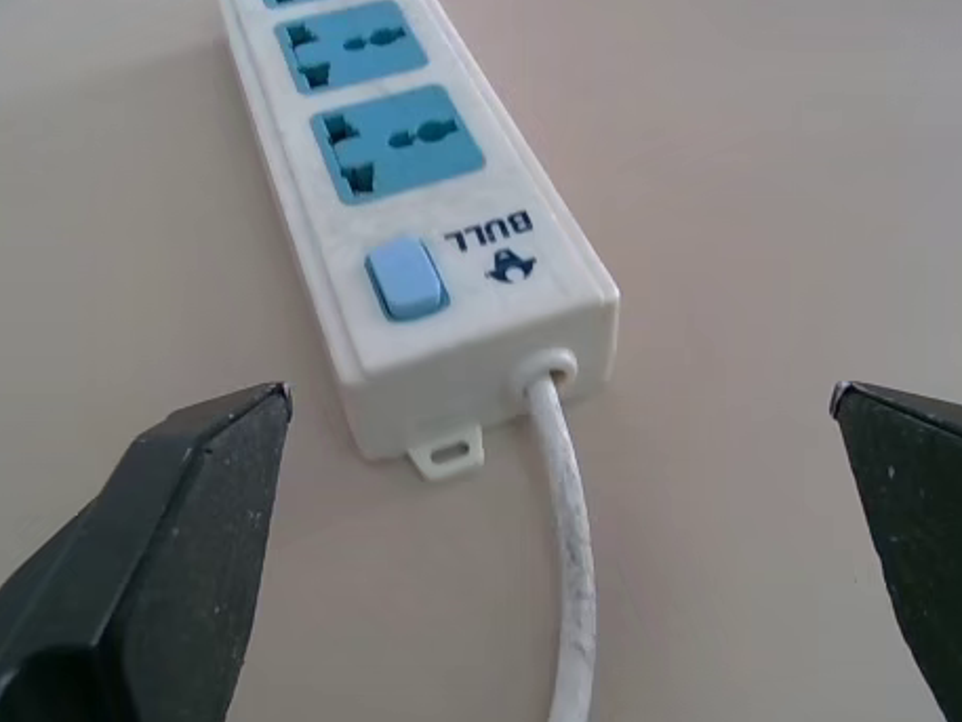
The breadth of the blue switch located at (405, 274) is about 11 millimetres.
